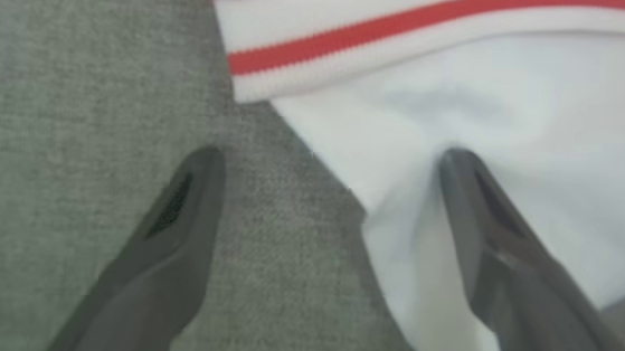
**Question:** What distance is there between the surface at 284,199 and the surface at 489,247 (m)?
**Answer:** 0.043

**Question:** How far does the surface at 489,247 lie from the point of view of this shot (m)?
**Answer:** 0.082

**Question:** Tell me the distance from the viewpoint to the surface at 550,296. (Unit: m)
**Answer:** 0.074

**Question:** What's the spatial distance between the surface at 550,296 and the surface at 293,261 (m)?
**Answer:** 0.052

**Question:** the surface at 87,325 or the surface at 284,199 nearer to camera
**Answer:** surface at 87,325

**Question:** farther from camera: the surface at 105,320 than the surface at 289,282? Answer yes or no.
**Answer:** No

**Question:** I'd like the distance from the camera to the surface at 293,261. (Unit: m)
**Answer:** 0.111

